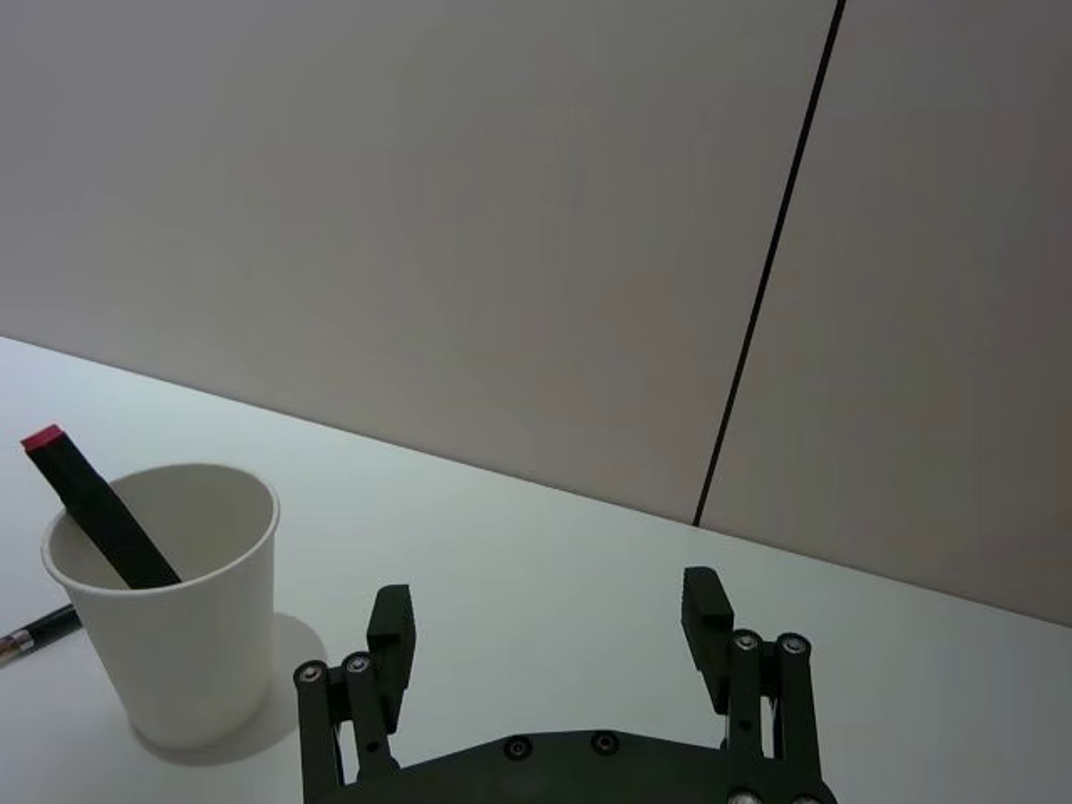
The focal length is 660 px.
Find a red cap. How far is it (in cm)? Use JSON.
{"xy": [54, 431], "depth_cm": 26.9}
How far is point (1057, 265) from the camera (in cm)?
34.8
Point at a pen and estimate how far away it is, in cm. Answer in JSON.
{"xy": [54, 628], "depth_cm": 35.1}
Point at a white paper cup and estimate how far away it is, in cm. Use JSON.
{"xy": [185, 649], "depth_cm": 26.5}
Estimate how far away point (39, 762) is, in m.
0.30
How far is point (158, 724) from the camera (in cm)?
29.5
